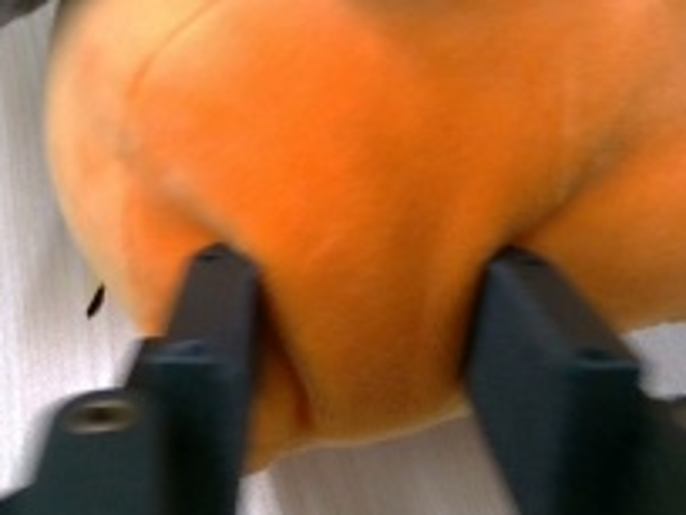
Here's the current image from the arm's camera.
For the spot at (18, 45) versus the spot at (374, 311), closer to the camera is the spot at (374, 311).
The spot at (321, 129) has a depth from the camera of 85 millimetres.
Taking depth into account, the spot at (18, 45) and the toy near (422, 143) are 198 millimetres apart.
As far as I can tell, the toy near (422, 143) is 86 millimetres from the camera.
Seen from the camera, the spot at (105, 227) lies at a depth of 96 millimetres.
The spot at (116, 432) appears at a camera distance of 63 millimetres.
The real-world distance between the spot at (105, 227) and the spot at (469, 277) is approximately 48 millimetres.
The distance from the camera to the spot at (469, 277) is 92 millimetres.
